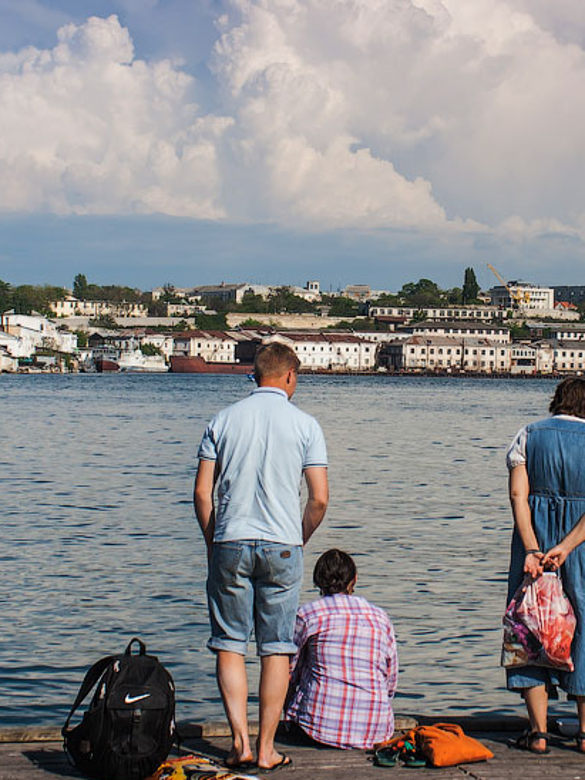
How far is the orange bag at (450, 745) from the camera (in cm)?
626.2
